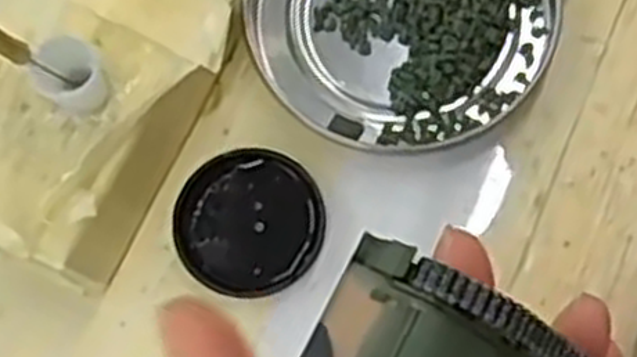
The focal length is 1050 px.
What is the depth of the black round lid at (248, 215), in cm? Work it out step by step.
Endpoints: (172, 223), (326, 223)
Real size ≈ 3.8 cm
Size in pixels = 326 - 172 = 154 px
Distance = focal length × real size / size in pixels = 1050 × 3.8 / 154 = 25.9 cm
